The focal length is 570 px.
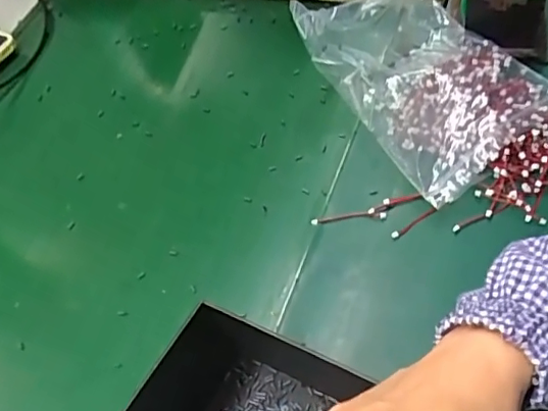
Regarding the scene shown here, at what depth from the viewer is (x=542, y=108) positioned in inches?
17.33

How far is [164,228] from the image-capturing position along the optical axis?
0.491 metres

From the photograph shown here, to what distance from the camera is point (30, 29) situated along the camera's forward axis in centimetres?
67.7

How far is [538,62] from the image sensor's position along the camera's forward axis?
0.489 meters

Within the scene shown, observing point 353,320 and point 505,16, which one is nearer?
point 353,320

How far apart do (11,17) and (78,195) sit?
0.822 feet

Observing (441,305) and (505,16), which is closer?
(441,305)

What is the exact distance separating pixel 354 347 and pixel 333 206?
12.5cm

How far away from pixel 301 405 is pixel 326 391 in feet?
0.059

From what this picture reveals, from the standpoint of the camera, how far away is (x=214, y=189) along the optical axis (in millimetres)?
501

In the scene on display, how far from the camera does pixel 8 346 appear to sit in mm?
462

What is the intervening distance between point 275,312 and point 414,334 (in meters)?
0.105

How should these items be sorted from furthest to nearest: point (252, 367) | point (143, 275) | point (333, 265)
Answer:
point (143, 275)
point (333, 265)
point (252, 367)

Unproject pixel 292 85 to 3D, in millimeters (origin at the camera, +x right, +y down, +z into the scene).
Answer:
(20, -110, 549)

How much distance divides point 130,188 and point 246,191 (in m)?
0.109

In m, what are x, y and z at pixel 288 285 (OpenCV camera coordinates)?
(0.012, 0.060, 0.435)

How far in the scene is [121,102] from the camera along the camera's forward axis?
0.590m

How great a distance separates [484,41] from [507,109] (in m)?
0.081

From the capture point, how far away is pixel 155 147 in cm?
54.7

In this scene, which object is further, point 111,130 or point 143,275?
point 111,130

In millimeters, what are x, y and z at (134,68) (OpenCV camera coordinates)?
(-130, -131, 613)

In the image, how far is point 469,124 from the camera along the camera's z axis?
0.429 meters

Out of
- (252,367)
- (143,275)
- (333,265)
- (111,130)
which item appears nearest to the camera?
(252,367)
